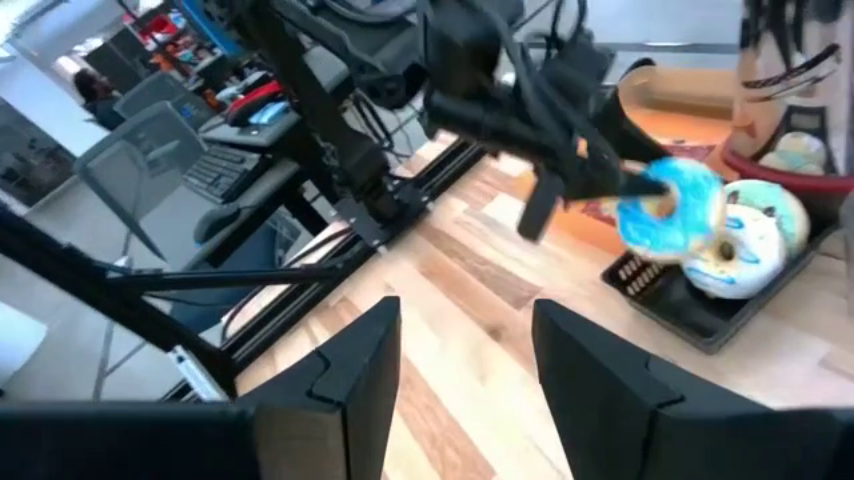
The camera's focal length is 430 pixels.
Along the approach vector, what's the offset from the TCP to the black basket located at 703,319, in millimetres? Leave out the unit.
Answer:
247
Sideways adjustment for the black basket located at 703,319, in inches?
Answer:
right 9
